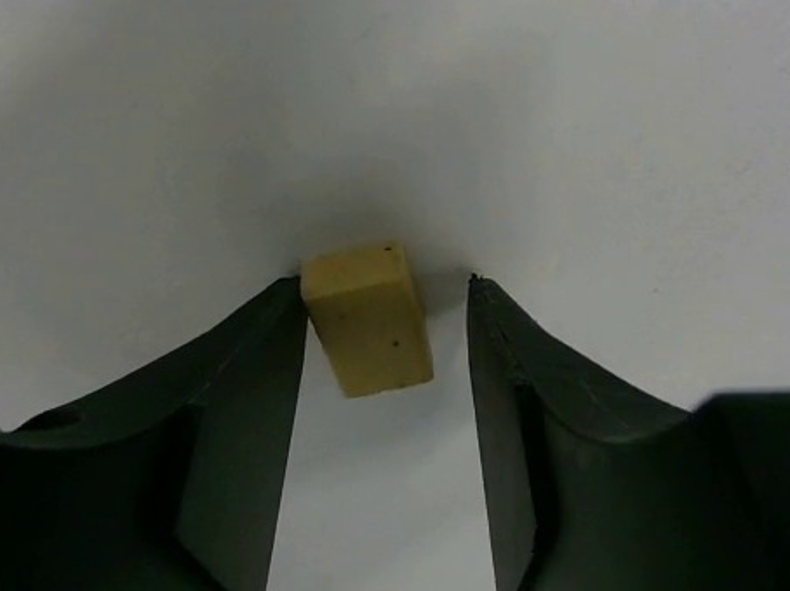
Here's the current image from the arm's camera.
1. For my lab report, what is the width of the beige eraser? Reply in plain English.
That'd be about 23 mm.
